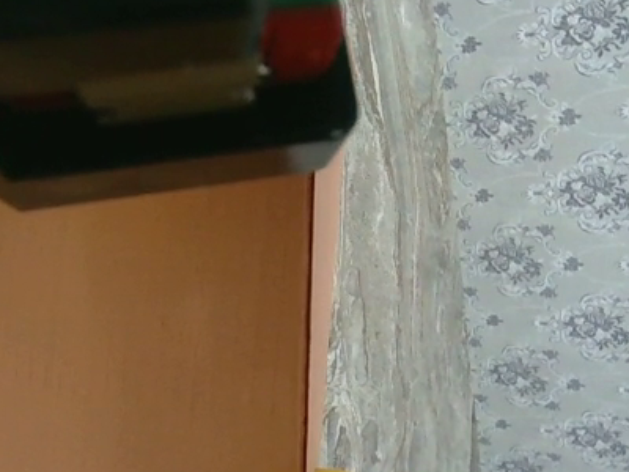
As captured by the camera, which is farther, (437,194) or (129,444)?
(437,194)

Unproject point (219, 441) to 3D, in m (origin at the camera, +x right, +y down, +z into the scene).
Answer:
(-0.020, 0.044, 0.128)

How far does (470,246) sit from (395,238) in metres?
0.159

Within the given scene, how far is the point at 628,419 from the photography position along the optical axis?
1.705 ft

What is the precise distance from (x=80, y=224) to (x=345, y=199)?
207 millimetres

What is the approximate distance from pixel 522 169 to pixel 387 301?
17.4 centimetres

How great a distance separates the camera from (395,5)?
37.7 cm

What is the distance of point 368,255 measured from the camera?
354mm

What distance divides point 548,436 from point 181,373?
1.715 feet

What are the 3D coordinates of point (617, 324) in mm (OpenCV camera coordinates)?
(240, 71, 491)

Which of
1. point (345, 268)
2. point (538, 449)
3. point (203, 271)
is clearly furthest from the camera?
point (538, 449)

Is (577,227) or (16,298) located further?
(577,227)

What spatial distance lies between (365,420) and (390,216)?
4.85 inches

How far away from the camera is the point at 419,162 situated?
1.368 ft

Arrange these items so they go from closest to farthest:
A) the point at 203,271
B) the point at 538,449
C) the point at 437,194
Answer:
1. the point at 203,271
2. the point at 437,194
3. the point at 538,449

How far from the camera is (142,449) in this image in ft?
0.425

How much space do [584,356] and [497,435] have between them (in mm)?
128

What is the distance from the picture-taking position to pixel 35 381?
0.428ft

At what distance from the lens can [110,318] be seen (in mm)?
130

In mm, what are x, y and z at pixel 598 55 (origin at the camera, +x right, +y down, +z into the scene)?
(189, -120, 421)

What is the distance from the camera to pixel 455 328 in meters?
0.491

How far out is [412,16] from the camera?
39.9 cm
